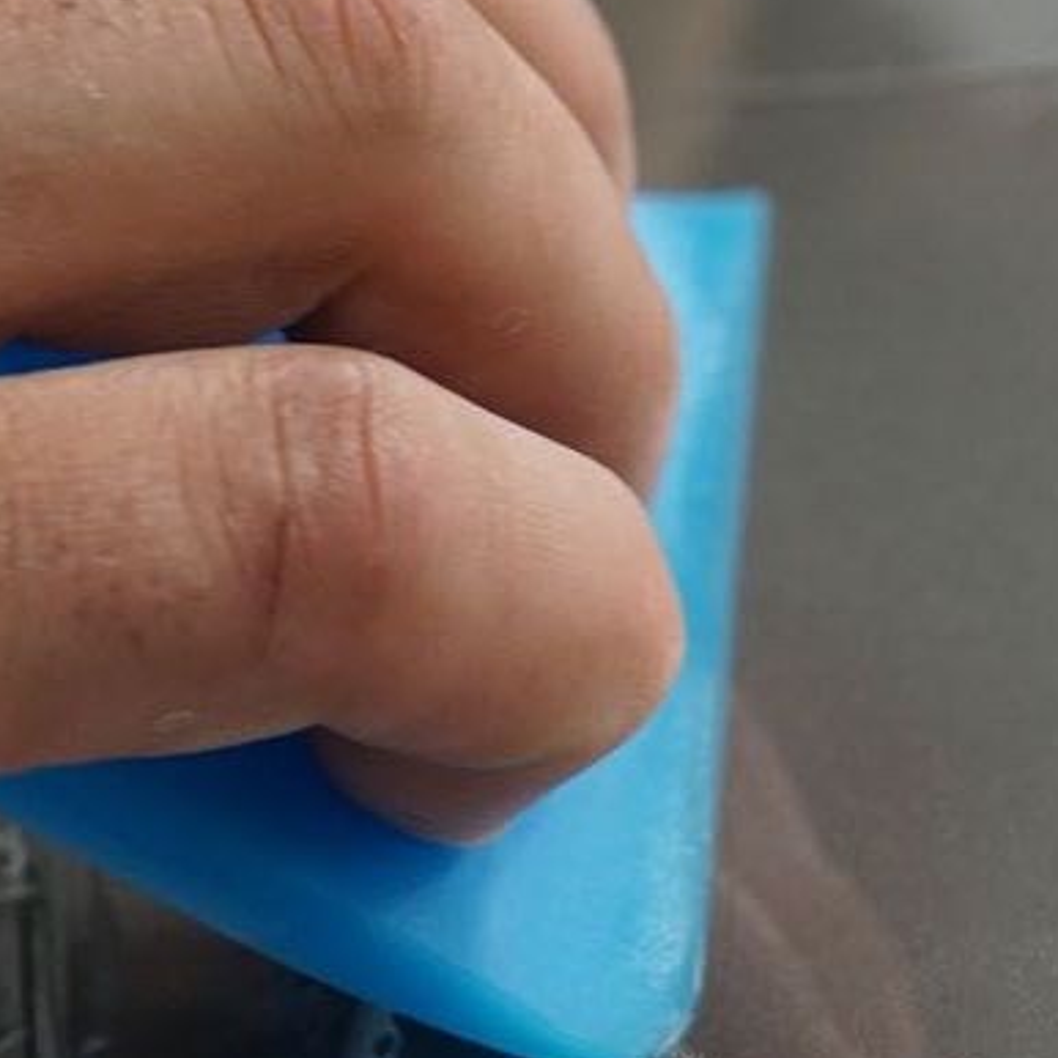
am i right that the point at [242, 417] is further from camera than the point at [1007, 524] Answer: No
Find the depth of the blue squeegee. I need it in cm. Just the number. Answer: 29.0
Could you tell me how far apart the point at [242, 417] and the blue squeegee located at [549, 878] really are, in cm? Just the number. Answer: 4.0
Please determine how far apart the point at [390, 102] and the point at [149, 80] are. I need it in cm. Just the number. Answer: 1.6
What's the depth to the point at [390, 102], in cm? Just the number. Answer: 28.2
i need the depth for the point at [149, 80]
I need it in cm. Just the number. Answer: 27.9
